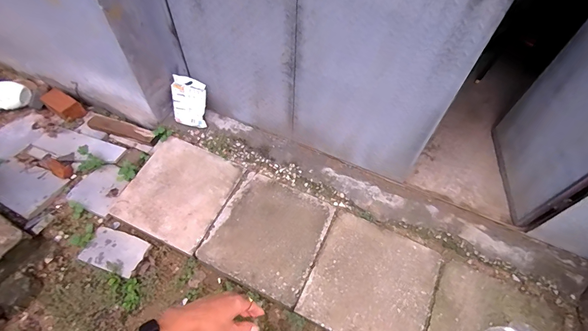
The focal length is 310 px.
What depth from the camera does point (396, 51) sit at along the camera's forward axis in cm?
104.7

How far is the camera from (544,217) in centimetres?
135.7

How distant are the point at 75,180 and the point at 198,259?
798 millimetres

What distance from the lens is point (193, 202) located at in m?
1.566

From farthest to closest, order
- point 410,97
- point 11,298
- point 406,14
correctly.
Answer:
1. point 11,298
2. point 410,97
3. point 406,14

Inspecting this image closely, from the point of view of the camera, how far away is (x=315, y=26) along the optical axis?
3.614 feet

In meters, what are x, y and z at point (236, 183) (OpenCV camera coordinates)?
(-0.302, 0.092, 1.632)

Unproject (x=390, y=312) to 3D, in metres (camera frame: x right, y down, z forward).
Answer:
(0.409, 0.621, 1.318)

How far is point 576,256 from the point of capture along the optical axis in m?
1.418

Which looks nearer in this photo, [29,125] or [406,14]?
[406,14]

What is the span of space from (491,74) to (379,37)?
1.266 metres

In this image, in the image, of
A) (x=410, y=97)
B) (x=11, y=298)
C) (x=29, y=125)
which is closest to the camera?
(x=410, y=97)

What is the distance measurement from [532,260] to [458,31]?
3.693ft

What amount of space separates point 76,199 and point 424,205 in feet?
5.649

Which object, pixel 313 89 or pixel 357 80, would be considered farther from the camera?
pixel 313 89

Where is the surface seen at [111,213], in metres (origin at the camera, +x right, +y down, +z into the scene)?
(-0.880, 0.232, 1.510)

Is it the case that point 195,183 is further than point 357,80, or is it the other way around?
point 195,183

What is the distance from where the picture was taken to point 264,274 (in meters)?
1.385

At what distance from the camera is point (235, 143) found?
1737 millimetres

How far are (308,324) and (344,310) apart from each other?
0.545 ft

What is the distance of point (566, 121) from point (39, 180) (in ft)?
8.015

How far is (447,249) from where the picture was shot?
146.2 cm

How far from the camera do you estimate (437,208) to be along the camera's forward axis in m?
1.509
